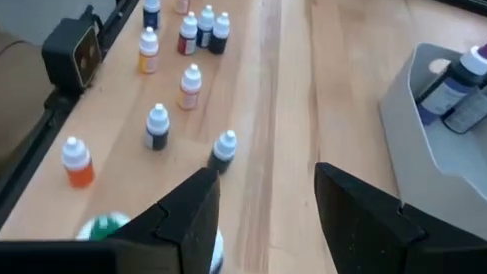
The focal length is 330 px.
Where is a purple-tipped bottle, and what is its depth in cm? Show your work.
Position in the image: (462, 76)
Edges: (451, 64), (473, 89)
Apparent size = sqrt((473 - 451)^2 + (89 - 64)^2) = 33 px
True size ≈ 3.3 cm
Depth = focal length * true size / apparent size = 330 * 3.3 / 33 = 33.0 cm
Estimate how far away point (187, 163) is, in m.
0.28
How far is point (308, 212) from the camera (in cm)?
27.7
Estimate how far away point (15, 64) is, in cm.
54.5
